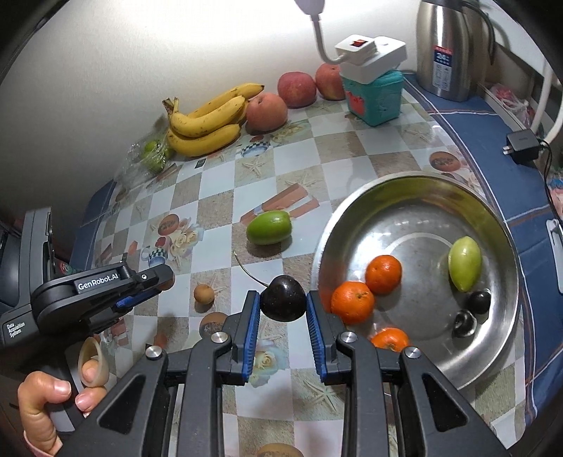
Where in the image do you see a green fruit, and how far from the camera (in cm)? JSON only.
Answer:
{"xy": [269, 226], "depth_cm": 23.0}

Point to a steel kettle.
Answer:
(447,46)

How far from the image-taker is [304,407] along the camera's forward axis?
17.0 cm

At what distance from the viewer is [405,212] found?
0.703 feet

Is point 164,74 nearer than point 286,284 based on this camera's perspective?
No

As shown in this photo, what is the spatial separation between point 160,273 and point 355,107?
351 mm

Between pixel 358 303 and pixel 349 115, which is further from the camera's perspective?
pixel 349 115

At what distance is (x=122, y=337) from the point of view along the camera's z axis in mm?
276

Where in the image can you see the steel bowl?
(493, 218)

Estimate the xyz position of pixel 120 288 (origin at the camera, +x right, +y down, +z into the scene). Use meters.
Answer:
(-0.109, 0.031, 0.116)

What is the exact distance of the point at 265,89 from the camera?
372mm

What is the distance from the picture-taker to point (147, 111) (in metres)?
0.395

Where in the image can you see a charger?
(522,146)

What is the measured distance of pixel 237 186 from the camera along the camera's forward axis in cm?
31.3

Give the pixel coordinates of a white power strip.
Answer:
(375, 62)

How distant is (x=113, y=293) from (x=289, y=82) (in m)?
0.399

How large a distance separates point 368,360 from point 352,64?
298 millimetres

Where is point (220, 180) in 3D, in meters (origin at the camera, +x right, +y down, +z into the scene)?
(-0.096, -0.099, 0.329)

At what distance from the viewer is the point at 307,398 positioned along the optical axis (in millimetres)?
174

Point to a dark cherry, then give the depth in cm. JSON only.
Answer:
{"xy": [283, 299], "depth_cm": 11.3}

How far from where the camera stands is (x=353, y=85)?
236 mm

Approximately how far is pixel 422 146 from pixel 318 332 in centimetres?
30.3

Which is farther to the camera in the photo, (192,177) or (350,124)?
(192,177)
